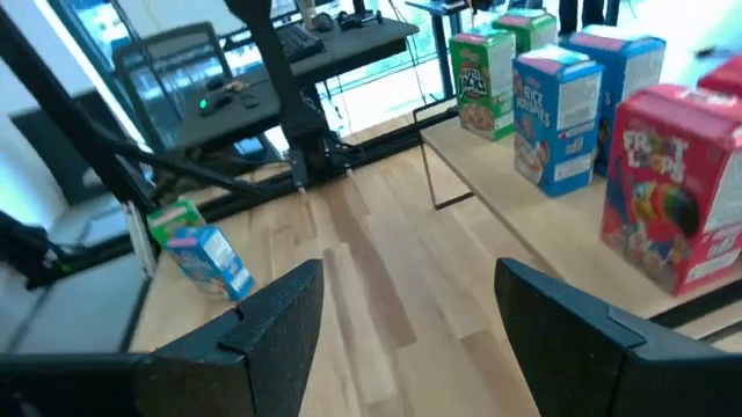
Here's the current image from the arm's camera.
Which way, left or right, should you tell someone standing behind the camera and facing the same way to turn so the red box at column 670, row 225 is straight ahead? Right.
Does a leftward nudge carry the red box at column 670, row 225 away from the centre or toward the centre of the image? Toward the centre.
